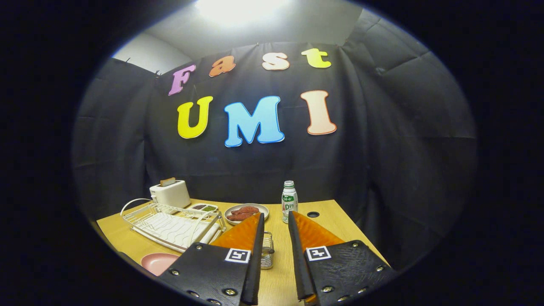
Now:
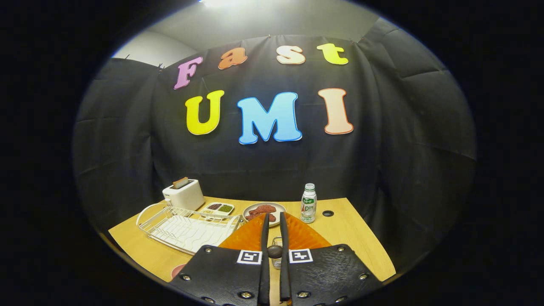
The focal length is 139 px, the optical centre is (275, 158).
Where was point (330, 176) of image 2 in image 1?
[315, 177]
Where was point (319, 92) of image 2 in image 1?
[302, 95]
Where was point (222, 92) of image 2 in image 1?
[211, 97]
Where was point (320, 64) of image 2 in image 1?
[303, 68]
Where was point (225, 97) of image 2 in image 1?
[214, 103]
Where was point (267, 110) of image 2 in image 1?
[251, 114]
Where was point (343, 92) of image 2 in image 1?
[325, 93]
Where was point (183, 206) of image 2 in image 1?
[168, 203]
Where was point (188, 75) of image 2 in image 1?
[182, 82]
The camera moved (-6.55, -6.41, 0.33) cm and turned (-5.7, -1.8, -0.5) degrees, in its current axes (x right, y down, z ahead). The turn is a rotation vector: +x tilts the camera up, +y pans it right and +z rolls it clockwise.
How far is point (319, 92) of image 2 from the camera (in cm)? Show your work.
Match in image 1: (302, 95)
Lens distortion: too large to triangulate
Estimated depth ~ 65.7 cm
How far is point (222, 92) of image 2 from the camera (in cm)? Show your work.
Match in image 1: (211, 97)
Lens distortion: too large to triangulate
Estimated depth ~ 72.2 cm
